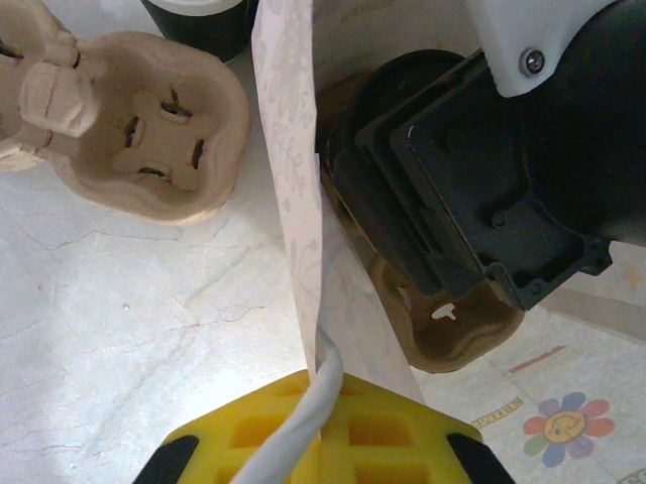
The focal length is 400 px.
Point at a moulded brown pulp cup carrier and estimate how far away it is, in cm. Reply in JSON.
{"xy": [137, 118], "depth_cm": 26.7}
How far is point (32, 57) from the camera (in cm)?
22.6
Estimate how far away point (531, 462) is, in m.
0.354
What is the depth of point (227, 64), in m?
0.302
